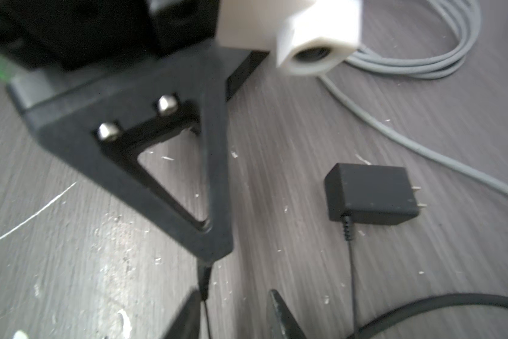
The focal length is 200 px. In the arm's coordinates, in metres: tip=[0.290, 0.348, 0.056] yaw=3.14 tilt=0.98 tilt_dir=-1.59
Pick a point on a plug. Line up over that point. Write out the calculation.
Plug: at (369, 192)
Going straight down, the gripper lands at: (231, 300)
Error right in the image: about 0.094 m
Error up in the image: about 0.059 m
Image right, in the arm's axes = (cos(yaw), sin(yaw)) = (cos(3.14), sin(3.14)) = (-1.000, 0.002)
Image up, in the arm's axes = (-sin(yaw), cos(yaw)) = (-0.002, -1.000)
Move = error right * image right + error up * image up = 0.094 * (-1.000, 0.002) + 0.059 * (-0.002, -1.000) = (-0.094, -0.059) m
New position = tip + move = (0.290, 0.348) + (-0.094, -0.059) = (0.196, 0.289) m
Length of the move = sqrt((-0.094)^2 + (-0.059)^2) = 0.111 m
Already lined up (within 0.02 m)? 0.111 >= 0.02, so no
